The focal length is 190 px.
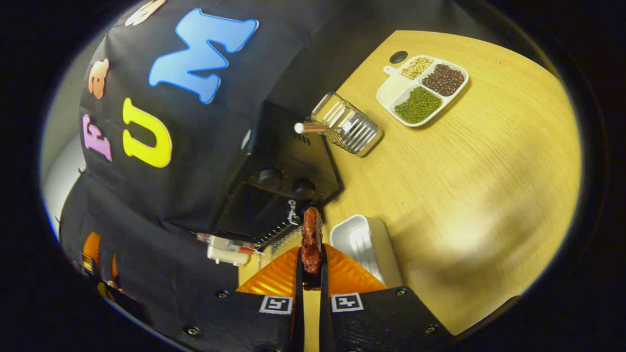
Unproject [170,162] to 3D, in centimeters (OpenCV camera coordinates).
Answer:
(-58.7, -5.8, 56.9)

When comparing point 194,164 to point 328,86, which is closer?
point 328,86

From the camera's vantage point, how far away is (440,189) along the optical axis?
0.585 ft

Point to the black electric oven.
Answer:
(279,189)

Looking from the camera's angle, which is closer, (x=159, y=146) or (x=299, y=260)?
(x=299, y=260)

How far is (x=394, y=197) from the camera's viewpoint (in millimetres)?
237

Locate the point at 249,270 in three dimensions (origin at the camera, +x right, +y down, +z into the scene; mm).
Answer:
(-266, 460, 630)

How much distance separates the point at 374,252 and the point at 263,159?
0.203 m

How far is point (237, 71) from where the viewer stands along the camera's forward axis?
38.6cm

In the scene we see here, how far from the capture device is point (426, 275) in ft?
0.486

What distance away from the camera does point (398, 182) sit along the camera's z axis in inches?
9.42

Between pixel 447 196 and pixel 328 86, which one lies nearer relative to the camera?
pixel 447 196

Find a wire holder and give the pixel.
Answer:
(347,126)

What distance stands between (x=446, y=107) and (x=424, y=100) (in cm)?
3.7

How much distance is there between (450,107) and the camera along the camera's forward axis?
0.181 m

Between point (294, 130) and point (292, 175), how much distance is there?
4.91 inches

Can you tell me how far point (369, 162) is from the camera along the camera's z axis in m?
0.302

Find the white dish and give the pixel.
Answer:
(366, 246)

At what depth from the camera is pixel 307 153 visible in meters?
0.316

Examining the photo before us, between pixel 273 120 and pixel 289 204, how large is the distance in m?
0.193
